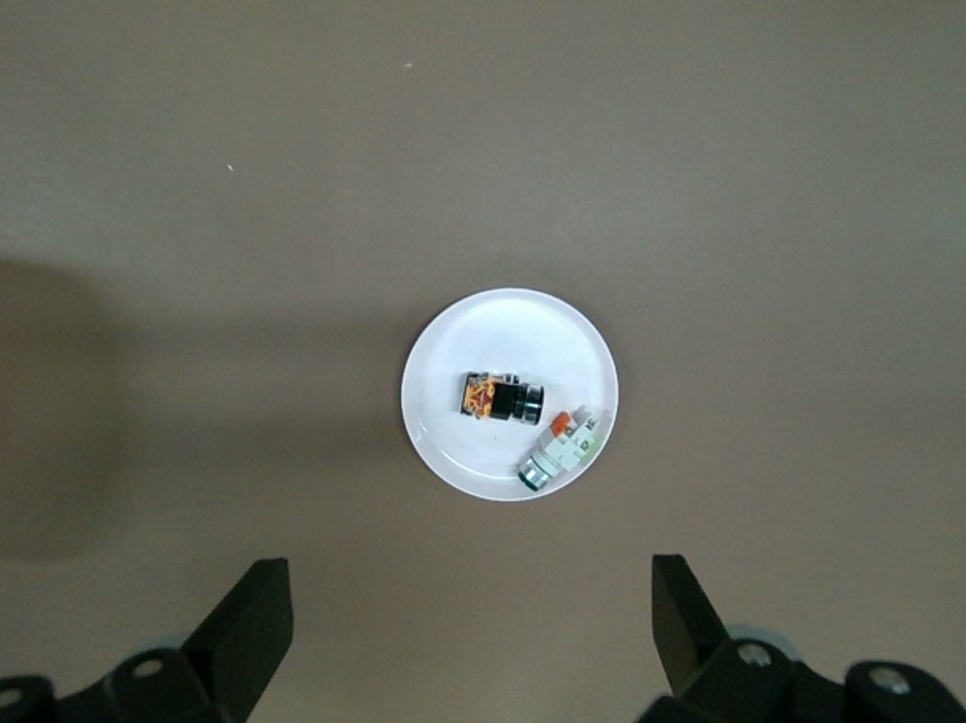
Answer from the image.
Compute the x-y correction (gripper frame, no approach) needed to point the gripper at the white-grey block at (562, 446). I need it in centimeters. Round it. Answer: 6 to the right, then 6 down
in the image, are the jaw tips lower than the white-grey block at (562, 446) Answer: yes
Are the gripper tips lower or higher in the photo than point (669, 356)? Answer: lower
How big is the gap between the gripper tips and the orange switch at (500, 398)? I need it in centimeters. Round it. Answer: 34
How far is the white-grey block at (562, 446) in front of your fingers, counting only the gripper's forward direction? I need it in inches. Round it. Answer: 13
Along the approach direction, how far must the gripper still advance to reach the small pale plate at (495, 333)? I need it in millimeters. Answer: 368
